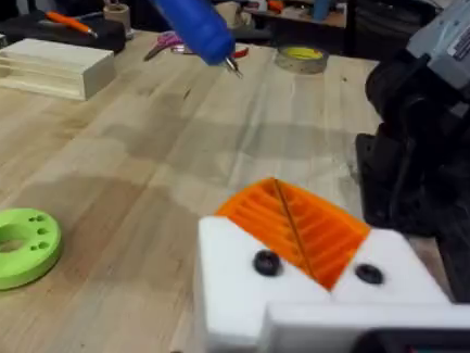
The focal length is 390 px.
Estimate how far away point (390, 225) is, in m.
0.41
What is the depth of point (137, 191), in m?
0.46
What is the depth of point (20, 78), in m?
0.69
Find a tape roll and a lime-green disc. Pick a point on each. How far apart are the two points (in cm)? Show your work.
Tape roll: at (303, 60), depth ~ 79.3 cm
Lime-green disc: at (8, 248), depth ~ 37.1 cm
Gap across the image ~ 49.8 cm
Depth gap = 79.3 - 37.1 = 42.2 cm
Straight-line distance = sqrt(gap across the image**2 + depth gap**2) = sqrt(49.8**2 + 42.2**2) = 65.3 cm
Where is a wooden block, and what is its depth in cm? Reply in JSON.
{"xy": [59, 70], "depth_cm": 64.9}
